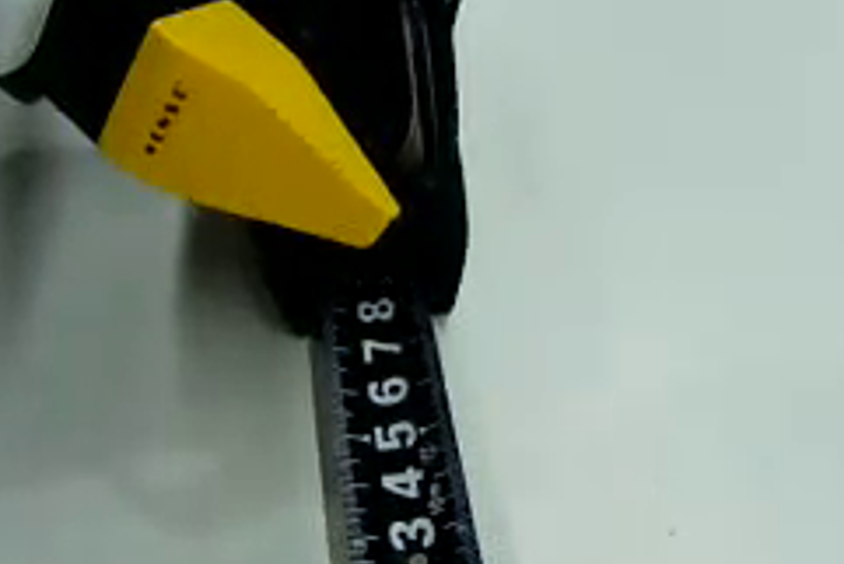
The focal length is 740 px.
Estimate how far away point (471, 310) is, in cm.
17.1
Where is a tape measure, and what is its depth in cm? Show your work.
Position in the image: (400, 520)
Edge pixels: (330, 516), (464, 488)
Span in the image = sqrt((464 - 330)^2 + (516 - 488)^2) = 137 px
Physical span ≈ 2.4 cm
Distance = focal length * physical span / span in the image = 740 * 2.4 / 137 = 13.0 cm
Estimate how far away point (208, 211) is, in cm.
19.4
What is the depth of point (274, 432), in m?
0.154
